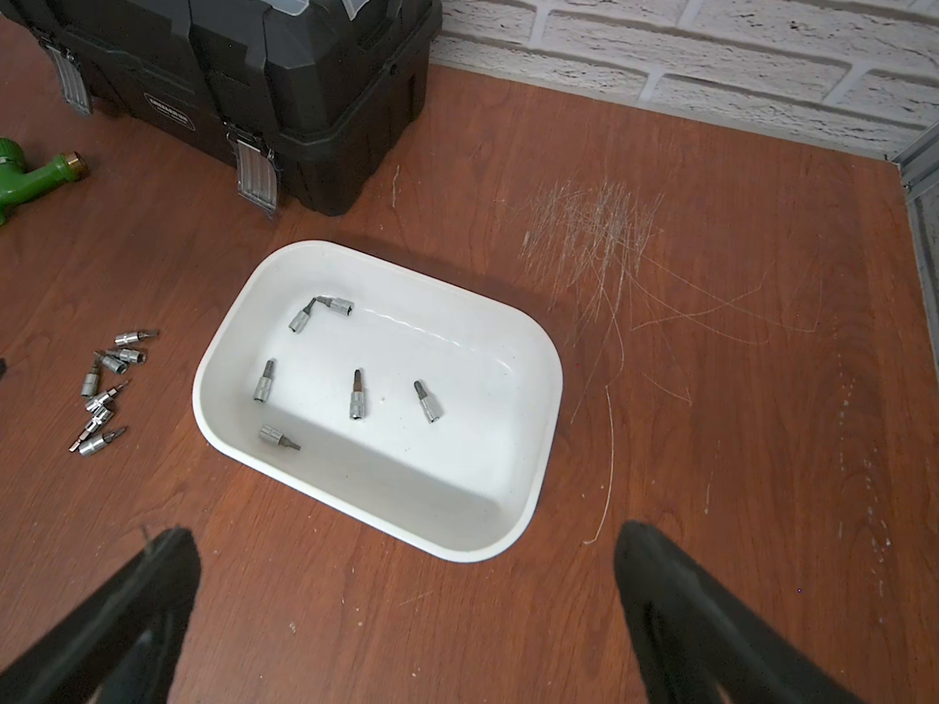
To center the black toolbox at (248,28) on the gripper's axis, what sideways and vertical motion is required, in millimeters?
The gripper should go 115 mm to the left and 108 mm up.

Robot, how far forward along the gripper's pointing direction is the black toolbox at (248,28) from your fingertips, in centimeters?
That'd be 29.3 cm.

